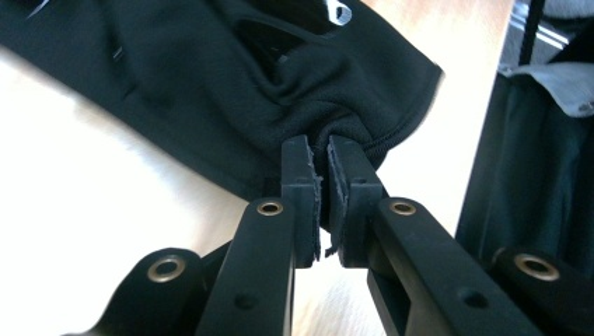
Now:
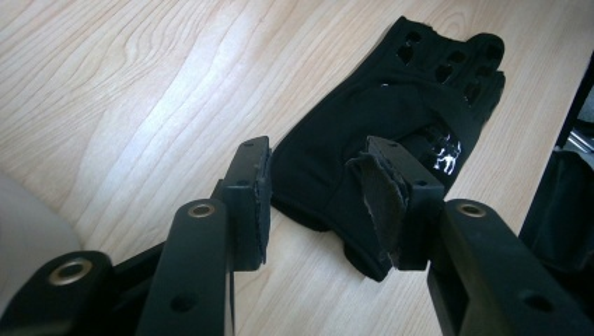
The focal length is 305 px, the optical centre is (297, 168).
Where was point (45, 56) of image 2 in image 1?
out of view
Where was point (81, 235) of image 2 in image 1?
out of view
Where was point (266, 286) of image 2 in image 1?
out of view
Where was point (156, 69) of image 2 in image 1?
out of view
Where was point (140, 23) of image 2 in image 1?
out of view
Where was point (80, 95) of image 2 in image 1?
out of view
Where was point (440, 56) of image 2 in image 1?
out of view
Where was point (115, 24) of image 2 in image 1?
out of view
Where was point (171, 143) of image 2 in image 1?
out of view
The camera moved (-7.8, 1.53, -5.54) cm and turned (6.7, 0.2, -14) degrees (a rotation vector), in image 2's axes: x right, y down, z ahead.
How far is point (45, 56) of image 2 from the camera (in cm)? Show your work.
Same point in image 1: out of view, so can't triangulate
Depth ~ 18.3 cm
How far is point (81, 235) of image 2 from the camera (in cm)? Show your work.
Same point in image 1: out of view, so can't triangulate
Depth ~ 15.9 cm
